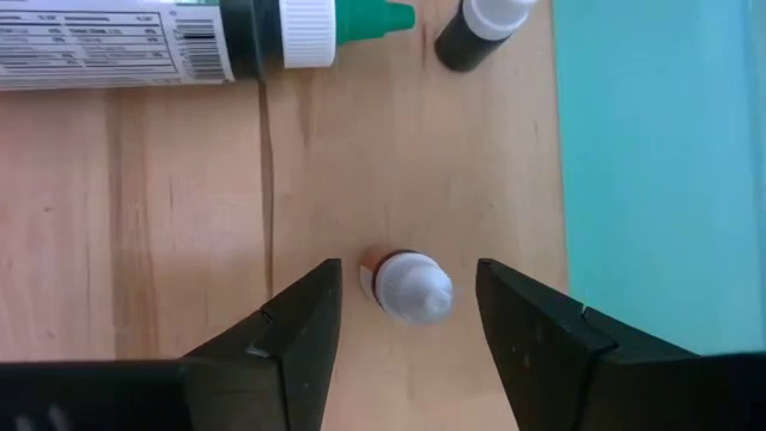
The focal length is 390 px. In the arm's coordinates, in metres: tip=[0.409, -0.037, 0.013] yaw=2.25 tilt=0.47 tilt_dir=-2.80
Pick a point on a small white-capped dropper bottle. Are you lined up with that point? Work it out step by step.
Small white-capped dropper bottle: at (405, 285)
Where the gripper would land: (420, 281)
Error right in the image ~ -0.006 m
Error up in the image ~ -0.001 m
Image right, in the arm's axes = (cos(yaw), sin(yaw)) = (cos(2.25), sin(2.25)) = (-0.628, 0.778)
Image up, in the arm's axes = (-sin(yaw), cos(yaw)) = (-0.778, -0.628)
Move = error right * image right + error up * image up = -0.006 * (-0.628, 0.778) + (-0.001) * (-0.778, -0.628) = (0.005, -0.004) m
Goal = tip + move = (0.409, -0.037) + (0.005, -0.004) = (0.414, -0.041) m
Distance to move = sqrt(0.005**2 + (-0.004)**2) = 0.006 m
Lined up (within 0.02 m)? 0.006 < 0.02, so yes
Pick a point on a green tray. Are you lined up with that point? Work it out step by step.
Green tray: at (664, 168)
Where the gripper would land: (420, 281)
Error right in the image ~ 0.109 m
Error up in the image ~ 0.041 m
Image right, in the arm's axes = (cos(yaw), sin(yaw)) = (cos(2.25), sin(2.25)) = (-0.628, 0.778)
Image up, in the arm's axes = (-sin(yaw), cos(yaw)) = (-0.778, -0.628)
Move = error right * image right + error up * image up = 0.109 * (-0.628, 0.778) + 0.041 * (-0.778, -0.628) = (-0.100, 0.059) m
Goal = tip + move = (0.409, -0.037) + (-0.100, 0.059) = (0.309, 0.022) m
Distance to move = sqrt((-0.100)**2 + 0.059**2) = 0.116 m
Lined up (within 0.02 m)? 0.116 >= 0.02, so no
